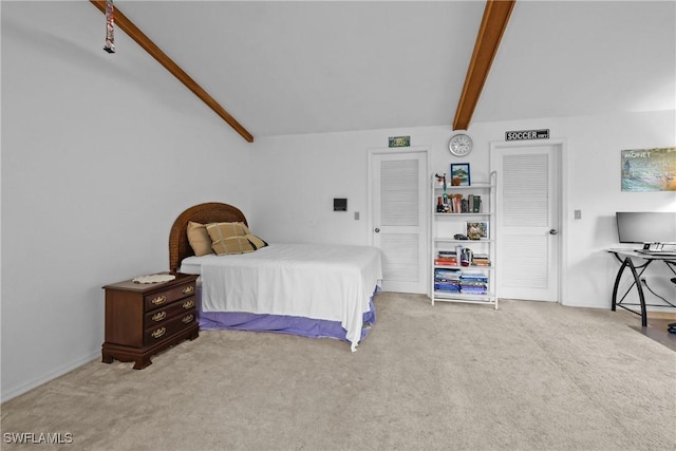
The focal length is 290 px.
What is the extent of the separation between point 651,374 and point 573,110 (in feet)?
9.53

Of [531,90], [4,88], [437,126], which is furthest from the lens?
[437,126]

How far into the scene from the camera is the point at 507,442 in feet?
4.71

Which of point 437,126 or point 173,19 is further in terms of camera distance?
point 437,126

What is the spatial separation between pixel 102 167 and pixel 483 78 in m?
3.63

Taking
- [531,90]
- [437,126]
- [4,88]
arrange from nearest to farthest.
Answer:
[4,88]
[531,90]
[437,126]

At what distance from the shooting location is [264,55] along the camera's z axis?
2.97 meters

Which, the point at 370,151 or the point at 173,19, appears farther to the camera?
the point at 370,151

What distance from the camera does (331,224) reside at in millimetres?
4379

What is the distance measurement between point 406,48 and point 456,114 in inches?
49.3

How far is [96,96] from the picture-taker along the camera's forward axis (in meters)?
2.36

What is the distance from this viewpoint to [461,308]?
3.49 metres

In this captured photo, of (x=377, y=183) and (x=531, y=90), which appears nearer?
(x=531, y=90)

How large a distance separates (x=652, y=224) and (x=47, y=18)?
19.5 feet

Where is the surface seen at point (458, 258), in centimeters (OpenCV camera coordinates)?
(162, 44, 383)

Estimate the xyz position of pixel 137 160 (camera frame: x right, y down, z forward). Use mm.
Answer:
(-1912, -625, 2729)

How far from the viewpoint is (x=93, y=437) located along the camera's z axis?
57.9 inches

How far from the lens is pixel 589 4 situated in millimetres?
2221

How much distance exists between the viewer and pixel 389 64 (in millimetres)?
2986

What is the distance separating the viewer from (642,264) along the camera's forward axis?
3379 mm

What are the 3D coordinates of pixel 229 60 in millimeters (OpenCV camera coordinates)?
(-1157, -1761, 3053)

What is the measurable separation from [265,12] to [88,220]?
2.30 meters

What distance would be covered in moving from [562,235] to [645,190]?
99 cm
